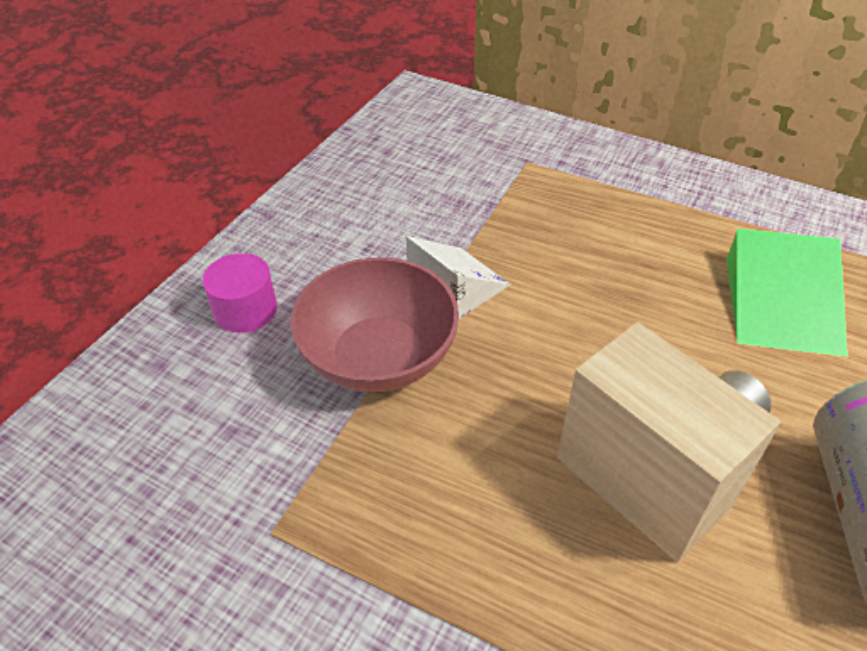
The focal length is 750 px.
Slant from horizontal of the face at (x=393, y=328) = 2°
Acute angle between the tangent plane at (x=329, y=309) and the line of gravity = 37°
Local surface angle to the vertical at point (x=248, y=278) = 90°
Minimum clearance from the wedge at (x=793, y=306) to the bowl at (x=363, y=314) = 195 millimeters
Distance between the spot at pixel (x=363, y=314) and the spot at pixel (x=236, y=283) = 89 millimeters
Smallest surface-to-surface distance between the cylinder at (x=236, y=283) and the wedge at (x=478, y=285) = 97 millimeters
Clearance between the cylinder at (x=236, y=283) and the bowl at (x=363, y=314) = 31 millimeters
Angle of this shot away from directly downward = 42°
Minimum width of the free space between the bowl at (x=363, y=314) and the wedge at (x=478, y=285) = 6 millimeters
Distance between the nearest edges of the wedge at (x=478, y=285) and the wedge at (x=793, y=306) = 159 millimeters
